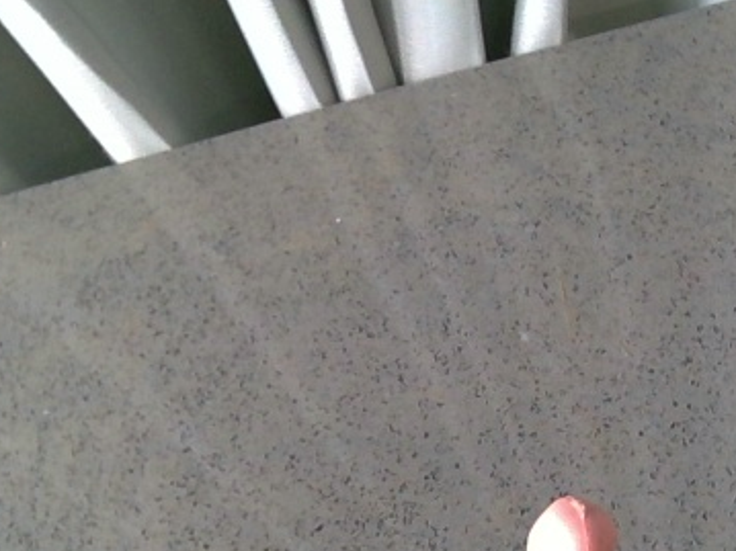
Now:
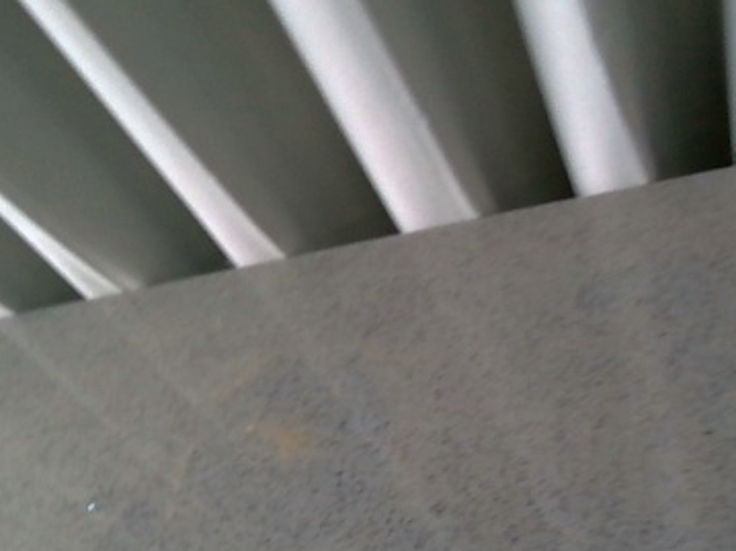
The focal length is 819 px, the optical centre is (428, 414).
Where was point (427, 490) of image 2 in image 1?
out of view
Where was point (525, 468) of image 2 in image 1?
[38, 473]
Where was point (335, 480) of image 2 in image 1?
out of view
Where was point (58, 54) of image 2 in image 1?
out of view
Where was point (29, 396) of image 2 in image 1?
out of view
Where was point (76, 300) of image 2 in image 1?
out of view
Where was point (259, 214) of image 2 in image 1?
out of view
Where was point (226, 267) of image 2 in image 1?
out of view
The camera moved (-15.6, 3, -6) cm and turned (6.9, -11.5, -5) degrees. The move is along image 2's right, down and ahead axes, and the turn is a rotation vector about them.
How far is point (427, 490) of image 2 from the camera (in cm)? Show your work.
Match in image 1: out of view, so can't triangulate
Estimated depth ≈ 46.0 cm
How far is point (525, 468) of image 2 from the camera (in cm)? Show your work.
Match in image 1: (38, 473)
Lens distortion: small
With the camera's turn undone = (38, 473) rotated by (-6.9, 11.5, 5) degrees = (213, 540)
Disparity in x = 213 - 525 = -312 px
Pixels from centre = 213 - 428 = -215 px
Depth = (focal length * move right - pixels from centre * move ahead) / disparity = (819 * (-15.6) - (-215) * (-6)) / (-312) = (-12776.4 - 1290) / (-312) = -14066.4 / (-312) = 45.1 cm
